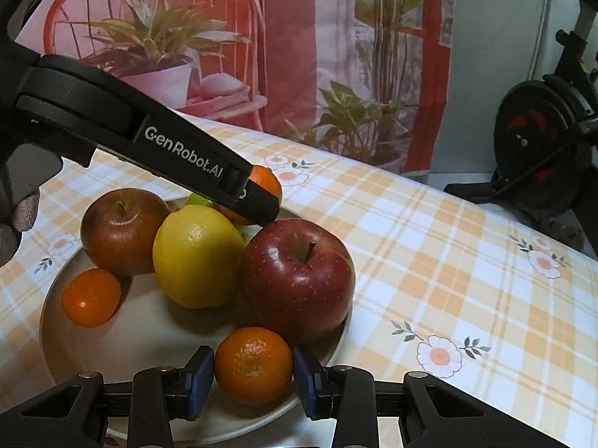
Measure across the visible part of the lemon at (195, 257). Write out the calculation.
Physical size ≈ 6.0 cm
Endpoints: (186, 307), (206, 206)
Size in the image = √((206 - 186)² + (307 - 206)²) = 103 px
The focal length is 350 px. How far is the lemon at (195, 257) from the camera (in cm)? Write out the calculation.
Distance = focal length · physical size / size in the image = 350 · 6.0 / 103 = 20.4 cm
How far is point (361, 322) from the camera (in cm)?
21.0
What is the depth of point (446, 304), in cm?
21.3
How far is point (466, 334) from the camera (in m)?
0.194
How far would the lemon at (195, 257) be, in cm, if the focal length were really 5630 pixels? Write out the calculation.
Distance = focal length · physical size / size in the image = 5630 · 6.0 / 103 = 328.0 cm
